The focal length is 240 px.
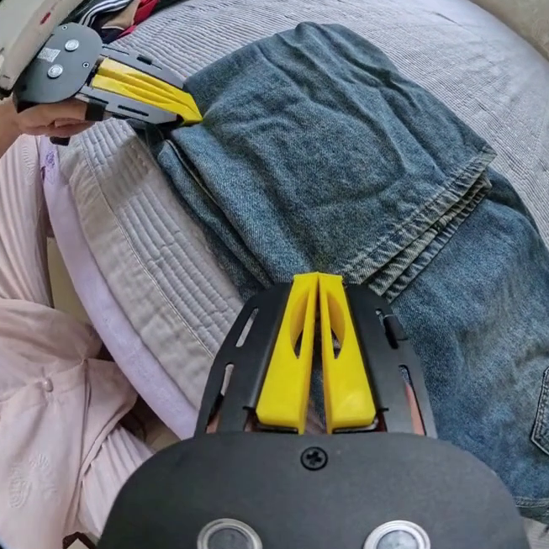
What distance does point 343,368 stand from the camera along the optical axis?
0.228 feet

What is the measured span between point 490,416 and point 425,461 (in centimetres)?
21.7

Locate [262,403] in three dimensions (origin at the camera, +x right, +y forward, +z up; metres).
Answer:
(-0.005, 0.064, -0.038)

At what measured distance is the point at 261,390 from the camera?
0.068 metres

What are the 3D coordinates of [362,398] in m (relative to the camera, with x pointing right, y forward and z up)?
(0.025, 0.060, -0.037)

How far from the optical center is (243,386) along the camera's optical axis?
0.068 m

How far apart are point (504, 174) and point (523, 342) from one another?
8.50 inches

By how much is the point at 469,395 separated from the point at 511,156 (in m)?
0.334

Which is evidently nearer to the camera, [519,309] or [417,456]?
[417,456]

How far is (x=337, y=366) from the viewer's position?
7.1 centimetres

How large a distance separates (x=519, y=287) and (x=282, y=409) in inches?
10.76

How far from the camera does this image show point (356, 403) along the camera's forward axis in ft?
0.193

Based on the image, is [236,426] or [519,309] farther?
[519,309]

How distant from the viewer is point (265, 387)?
6.8 centimetres

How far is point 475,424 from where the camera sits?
0.137 meters

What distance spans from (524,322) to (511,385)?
0.070 m

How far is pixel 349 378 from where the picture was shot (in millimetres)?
66

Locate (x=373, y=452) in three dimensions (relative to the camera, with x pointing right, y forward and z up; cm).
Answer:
(2.1, 4.1, -4.1)

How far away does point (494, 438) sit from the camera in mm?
129
